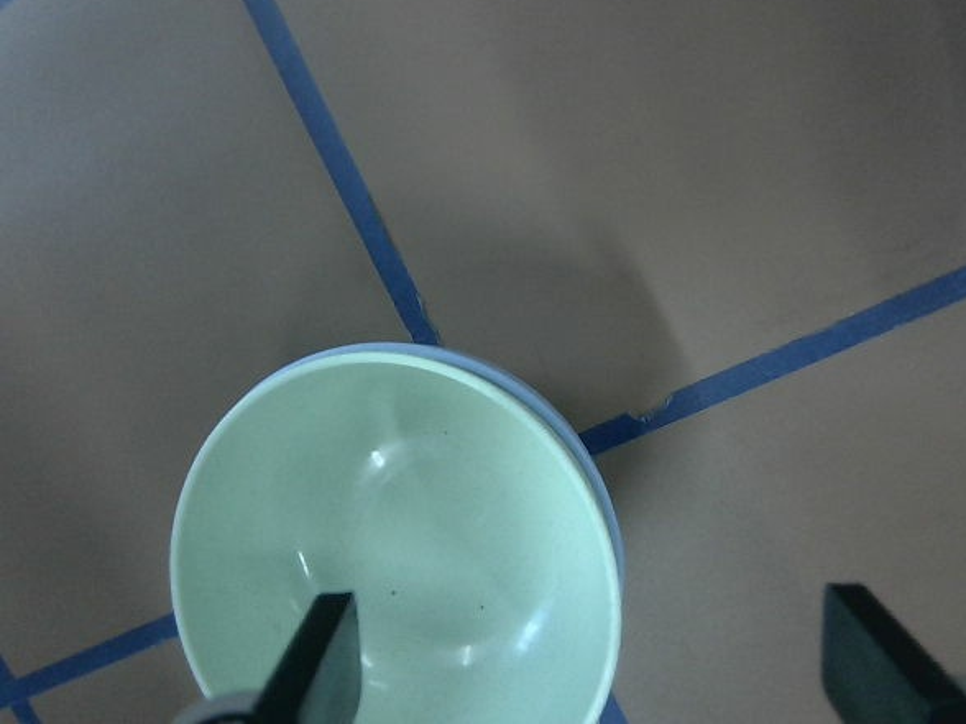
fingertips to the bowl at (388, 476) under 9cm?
no
